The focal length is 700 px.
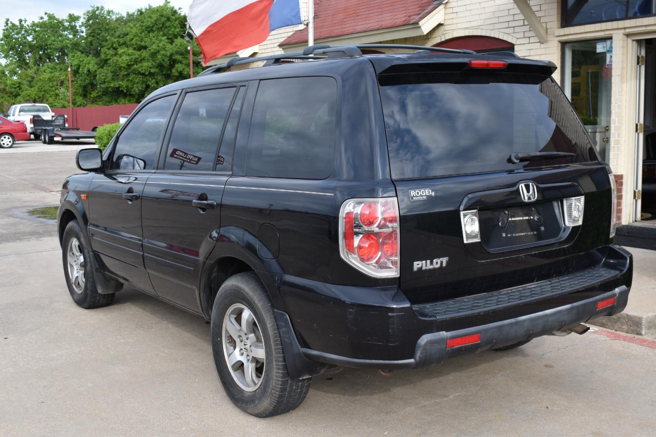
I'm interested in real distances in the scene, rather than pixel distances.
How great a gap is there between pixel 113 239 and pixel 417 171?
3009 mm

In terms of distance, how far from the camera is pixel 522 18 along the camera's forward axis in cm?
962

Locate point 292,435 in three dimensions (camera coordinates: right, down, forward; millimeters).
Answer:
(-190, 1179, 3830)

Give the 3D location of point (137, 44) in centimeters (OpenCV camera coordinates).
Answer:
(-1822, -1663, 6738)

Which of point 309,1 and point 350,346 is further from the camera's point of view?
point 309,1

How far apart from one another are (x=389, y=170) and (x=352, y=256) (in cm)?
44

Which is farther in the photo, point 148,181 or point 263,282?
point 148,181

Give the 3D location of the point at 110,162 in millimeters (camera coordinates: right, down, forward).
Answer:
(-1782, -463, 5781)

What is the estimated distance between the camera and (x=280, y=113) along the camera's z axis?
3.92 metres

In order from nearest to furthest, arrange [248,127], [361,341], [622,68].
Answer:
[361,341], [248,127], [622,68]

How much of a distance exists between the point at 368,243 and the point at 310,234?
0.33 m

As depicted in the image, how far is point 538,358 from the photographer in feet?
16.4

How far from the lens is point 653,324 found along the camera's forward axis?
5.55 meters

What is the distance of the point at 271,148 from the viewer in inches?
155

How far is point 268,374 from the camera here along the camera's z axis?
3.79 metres

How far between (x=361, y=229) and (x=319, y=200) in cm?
29

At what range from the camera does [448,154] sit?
3.52 meters

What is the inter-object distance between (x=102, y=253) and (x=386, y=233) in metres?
3.35

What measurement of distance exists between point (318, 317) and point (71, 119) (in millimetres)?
54451

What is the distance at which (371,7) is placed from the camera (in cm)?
1234

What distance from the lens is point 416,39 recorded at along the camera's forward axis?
1141cm

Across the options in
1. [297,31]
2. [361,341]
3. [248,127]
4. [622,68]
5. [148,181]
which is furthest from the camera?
[297,31]

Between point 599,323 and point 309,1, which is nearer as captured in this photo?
point 599,323
